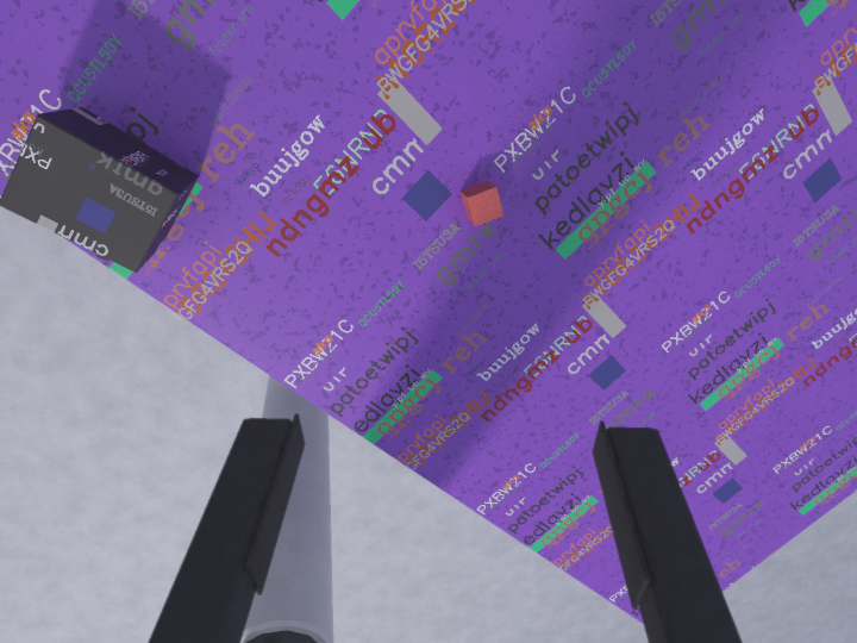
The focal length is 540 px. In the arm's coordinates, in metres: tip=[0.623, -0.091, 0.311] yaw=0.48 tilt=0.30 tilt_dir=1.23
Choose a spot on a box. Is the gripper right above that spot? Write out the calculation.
Box: pixel (97, 186)
Spot straight below the gripper: (365, 199)
Error right in the image ≈ -0.123 m
Error up in the image ≈ 0.021 m
Image right, in the arm's axes = (cos(yaw), sin(yaw)) = (cos(0.48), sin(0.48)) = (0.887, 0.462)
Image up, in the arm's axes = (-sin(yaw), cos(yaw)) = (-0.462, 0.887)
Move = error right · image right + error up · image up = -0.123 · (0.887, 0.462) + 0.021 · (-0.462, 0.887) = (-0.119, -0.038) m
New position = tip + move = (0.623, -0.091) + (-0.119, -0.038) = (0.504, -0.129) m
Length of the move = √((-0.119)² + (-0.038)²) = 0.125 m
Lined up (within 0.02 m)? 0.125 ≥ 0.02, so no
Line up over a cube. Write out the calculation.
Cube: pixel (482, 203)
Spot straight below the gripper: (365, 199)
Error right in the image ≈ 0.066 m
Error up in the image ≈ -0.001 m
Image right, in the arm's axes = (cos(yaw), sin(yaw)) = (cos(0.48), sin(0.48)) = (0.887, 0.462)
Image up, in the arm's axes = (-sin(yaw), cos(yaw)) = (-0.462, 0.887)
Move = error right · image right + error up · image up = 0.066 · (0.887, 0.462) + (-0.001) · (-0.462, 0.887) = (0.059, 0.030) m
New position = tip + move = (0.623, -0.091) + (0.059, 0.030) = (0.682, -0.061) m
Length of the move = √(0.059² + 0.030²) = 0.066 m
Lined up already (within 0.02 m)? 0.066 ≥ 0.02, so no
